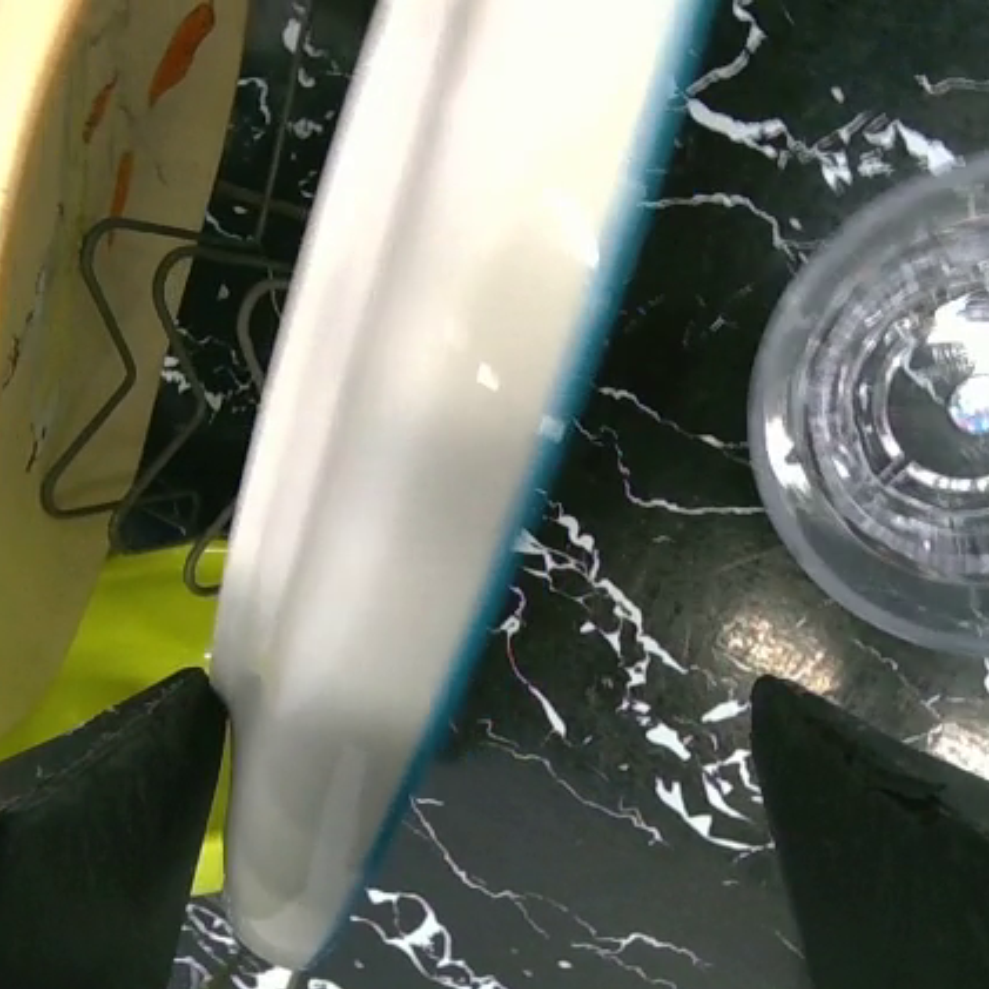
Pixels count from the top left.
Input: Range to the white plate at (475, 221)? A rough figure will do. Reply in plain English.
Output: The camera is 9cm from the white plate at (475, 221).
